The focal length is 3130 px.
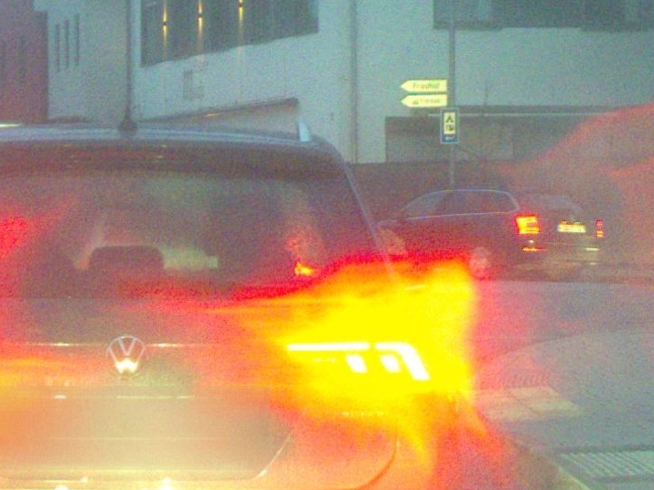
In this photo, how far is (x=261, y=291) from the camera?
777 cm

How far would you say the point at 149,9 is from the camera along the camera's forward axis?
3086 inches

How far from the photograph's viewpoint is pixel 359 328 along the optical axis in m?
7.83

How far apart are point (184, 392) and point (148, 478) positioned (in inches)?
9.0

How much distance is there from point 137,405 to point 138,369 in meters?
0.09

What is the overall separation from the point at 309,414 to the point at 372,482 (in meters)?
0.23

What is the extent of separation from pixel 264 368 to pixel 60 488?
0.58m

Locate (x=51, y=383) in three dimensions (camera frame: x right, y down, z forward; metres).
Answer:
(-0.68, 0.34, 7.69)

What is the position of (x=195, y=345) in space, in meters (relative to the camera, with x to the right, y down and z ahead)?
(-0.33, 0.25, 7.76)

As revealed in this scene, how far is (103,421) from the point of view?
7.74 meters

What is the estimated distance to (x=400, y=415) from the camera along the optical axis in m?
7.80

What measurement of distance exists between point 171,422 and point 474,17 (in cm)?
5295

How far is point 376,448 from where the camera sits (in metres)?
7.79

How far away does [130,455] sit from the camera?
7.72 meters

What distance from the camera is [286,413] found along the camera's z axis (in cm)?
774

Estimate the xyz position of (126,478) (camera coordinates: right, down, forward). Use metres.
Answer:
(-0.49, 0.57, 7.74)

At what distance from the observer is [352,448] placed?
7.75 metres

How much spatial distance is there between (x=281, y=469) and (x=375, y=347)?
0.38m
